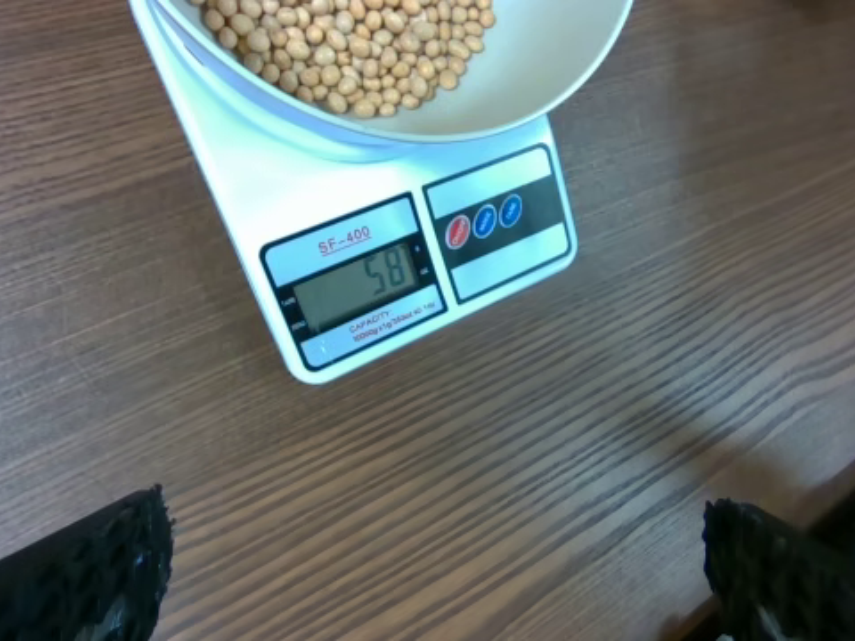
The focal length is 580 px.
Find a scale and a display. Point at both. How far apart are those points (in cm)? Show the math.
Scale: pixel (389, 237), depth ≈ 24.2 cm
Display: pixel (350, 291), depth ≈ 23.9 cm
Difference across the image ≈ 2.7 cm
Depth difference = 24.2 - 23.9 = 0.3 cm
Distance = sqrt(difference across the image^2 + depth difference^2) = sqrt(2.7^2 + 0.3^2) = 2.7 cm
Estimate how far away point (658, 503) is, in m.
0.341
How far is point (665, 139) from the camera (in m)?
0.326
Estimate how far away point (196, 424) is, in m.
0.235
